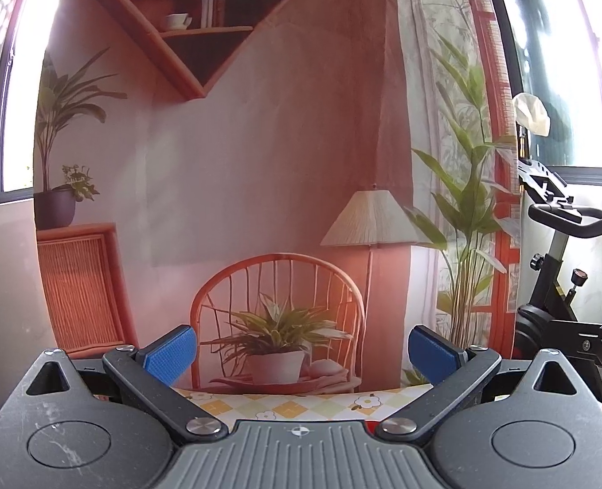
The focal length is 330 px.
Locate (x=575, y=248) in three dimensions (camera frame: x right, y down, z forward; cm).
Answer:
(113.7, 1.0, 102.0)

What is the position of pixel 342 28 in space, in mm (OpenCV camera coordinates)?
(104, -538, 690)

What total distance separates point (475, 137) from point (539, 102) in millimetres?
786

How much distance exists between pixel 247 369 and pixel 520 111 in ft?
5.177

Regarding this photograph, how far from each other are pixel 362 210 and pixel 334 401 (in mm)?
460

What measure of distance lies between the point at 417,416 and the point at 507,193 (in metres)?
1.022

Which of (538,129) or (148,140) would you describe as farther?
(538,129)

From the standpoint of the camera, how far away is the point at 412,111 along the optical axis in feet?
2.477

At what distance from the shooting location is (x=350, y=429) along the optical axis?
0.190 feet

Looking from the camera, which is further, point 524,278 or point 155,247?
point 524,278

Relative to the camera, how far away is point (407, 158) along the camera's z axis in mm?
776

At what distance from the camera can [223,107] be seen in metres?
0.691

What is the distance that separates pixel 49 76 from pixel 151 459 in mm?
962

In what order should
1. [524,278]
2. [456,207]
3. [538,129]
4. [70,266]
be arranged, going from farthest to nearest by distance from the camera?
1. [538,129]
2. [524,278]
3. [456,207]
4. [70,266]

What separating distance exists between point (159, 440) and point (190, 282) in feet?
2.397

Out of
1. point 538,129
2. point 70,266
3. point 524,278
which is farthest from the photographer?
point 538,129

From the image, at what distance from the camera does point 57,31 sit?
0.567 meters

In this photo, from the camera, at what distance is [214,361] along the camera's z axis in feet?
2.628

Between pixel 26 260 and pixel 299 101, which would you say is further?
pixel 26 260

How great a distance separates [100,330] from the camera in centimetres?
71.5

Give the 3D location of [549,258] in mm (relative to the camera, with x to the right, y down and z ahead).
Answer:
(848, 45, 891)

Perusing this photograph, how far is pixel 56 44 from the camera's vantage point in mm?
576

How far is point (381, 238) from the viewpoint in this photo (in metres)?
0.806
